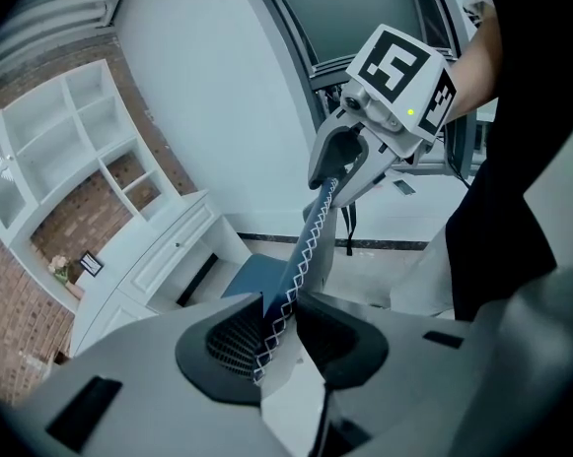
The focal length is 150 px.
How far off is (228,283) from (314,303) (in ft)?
4.21

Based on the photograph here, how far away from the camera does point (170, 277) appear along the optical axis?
3.345 feet

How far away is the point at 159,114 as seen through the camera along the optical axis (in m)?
0.75

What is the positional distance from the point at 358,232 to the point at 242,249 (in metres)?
0.80

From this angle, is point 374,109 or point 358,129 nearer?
point 374,109

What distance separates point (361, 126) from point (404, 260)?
1.02 m

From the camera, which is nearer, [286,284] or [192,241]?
[286,284]

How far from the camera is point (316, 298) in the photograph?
0.325ft

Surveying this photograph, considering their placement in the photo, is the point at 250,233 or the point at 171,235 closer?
the point at 171,235

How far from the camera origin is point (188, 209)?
0.62m

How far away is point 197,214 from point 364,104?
760mm

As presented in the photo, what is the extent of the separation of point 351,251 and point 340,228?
0.608 feet

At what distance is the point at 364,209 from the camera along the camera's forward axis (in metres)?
0.80

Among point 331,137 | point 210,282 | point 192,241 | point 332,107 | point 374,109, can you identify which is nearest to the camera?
point 374,109

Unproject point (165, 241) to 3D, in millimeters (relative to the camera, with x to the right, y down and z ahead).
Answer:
(-518, 63, 526)

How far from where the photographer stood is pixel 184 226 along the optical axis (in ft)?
1.99

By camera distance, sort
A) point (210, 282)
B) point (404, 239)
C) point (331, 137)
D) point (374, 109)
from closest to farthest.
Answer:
point (374, 109)
point (331, 137)
point (404, 239)
point (210, 282)

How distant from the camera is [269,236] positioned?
1.33m

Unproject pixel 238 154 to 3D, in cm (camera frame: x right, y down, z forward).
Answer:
(-29.7, -46.2, 82.9)

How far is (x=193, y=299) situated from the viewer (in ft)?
3.75

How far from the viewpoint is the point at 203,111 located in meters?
0.67

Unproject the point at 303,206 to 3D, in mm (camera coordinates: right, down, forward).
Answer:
(108, -143, 947)

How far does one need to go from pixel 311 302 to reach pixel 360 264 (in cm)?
97.3
